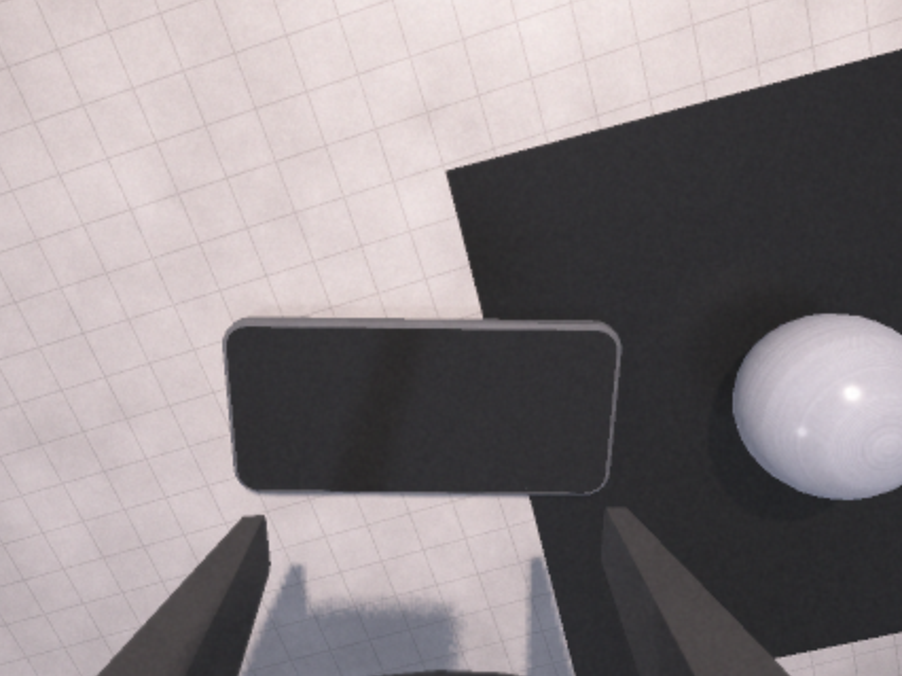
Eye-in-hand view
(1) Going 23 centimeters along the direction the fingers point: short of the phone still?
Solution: No.
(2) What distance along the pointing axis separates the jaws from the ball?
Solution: 5.0 centimeters.
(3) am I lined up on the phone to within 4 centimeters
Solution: Yes.
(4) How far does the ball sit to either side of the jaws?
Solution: 12.7 centimeters right.
